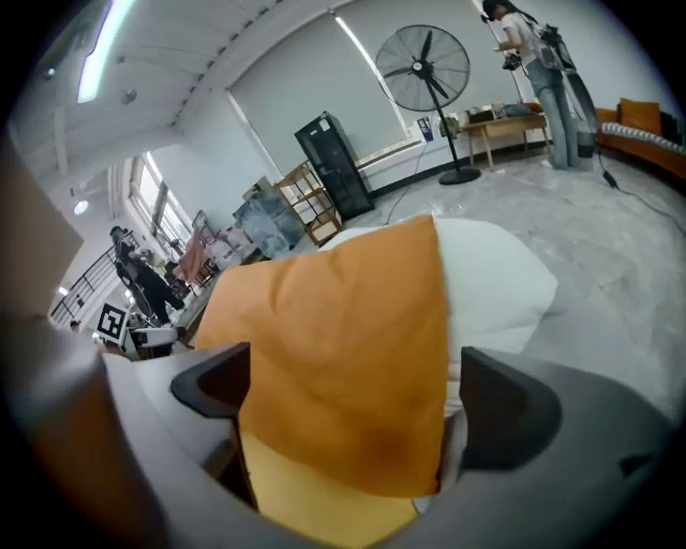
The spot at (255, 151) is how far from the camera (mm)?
approximately 1749 mm
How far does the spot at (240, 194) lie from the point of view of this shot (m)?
approximately 2.167 m
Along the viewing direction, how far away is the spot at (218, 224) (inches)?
approximately 101.1 in
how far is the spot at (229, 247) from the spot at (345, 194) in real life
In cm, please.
approximately 189.5 cm
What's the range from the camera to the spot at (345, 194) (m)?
approximately 1.589 m
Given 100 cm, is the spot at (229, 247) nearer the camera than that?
no
